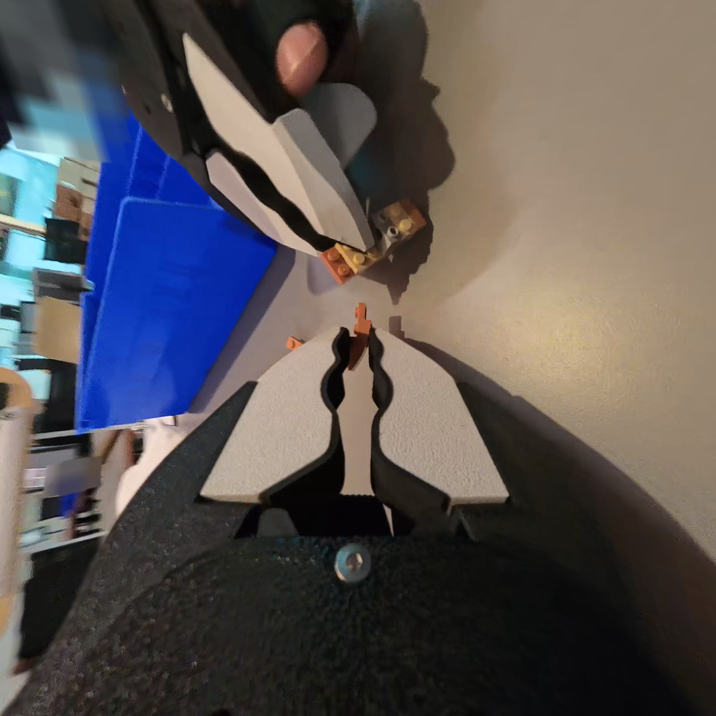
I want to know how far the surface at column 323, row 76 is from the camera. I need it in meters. Close to 0.134m.
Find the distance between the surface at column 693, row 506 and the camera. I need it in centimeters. Maybe 8.1cm.
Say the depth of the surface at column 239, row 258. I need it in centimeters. Roughly 23.6cm.
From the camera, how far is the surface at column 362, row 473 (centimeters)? Roughly 16.6cm from the viewpoint.
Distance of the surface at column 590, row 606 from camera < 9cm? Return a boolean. True
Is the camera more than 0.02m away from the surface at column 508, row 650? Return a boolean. True
